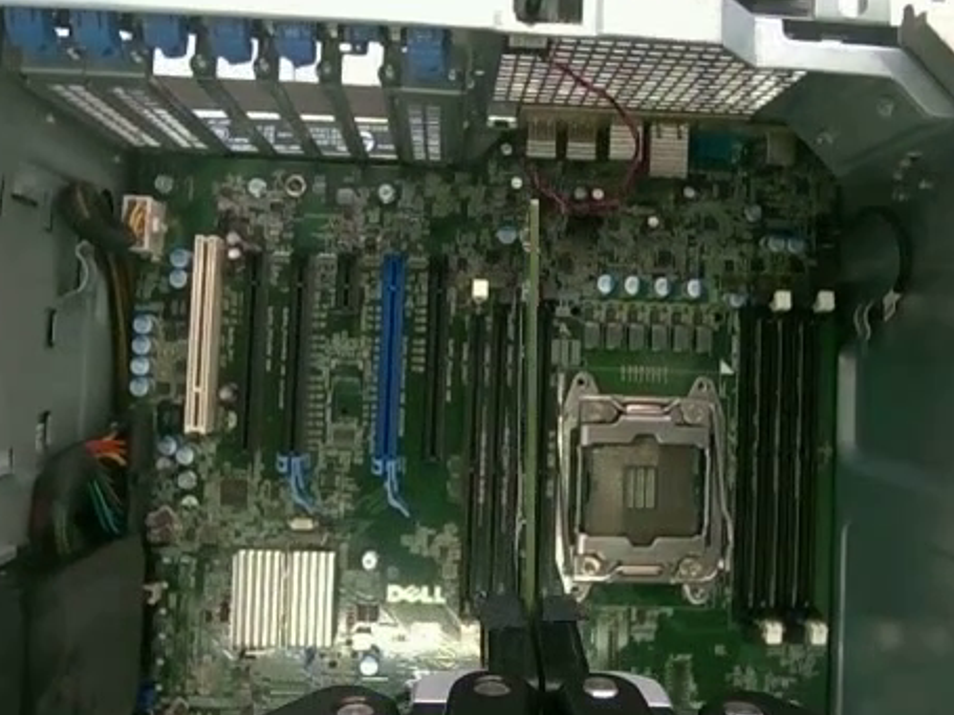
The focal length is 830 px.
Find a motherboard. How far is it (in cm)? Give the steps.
Position in the image: (468, 307)
Opposite edges: (158, 445), (830, 420)
Apparent size = √((830 − 158)² + (445 − 420)²) = 672 px
Actual size ≈ 30.5 cm
Depth = focal length × actual size ÷ apparent size = 830 × 30.5 ÷ 672 = 37.7 cm
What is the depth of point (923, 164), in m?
0.30
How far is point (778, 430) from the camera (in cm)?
38.1
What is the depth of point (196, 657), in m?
0.36
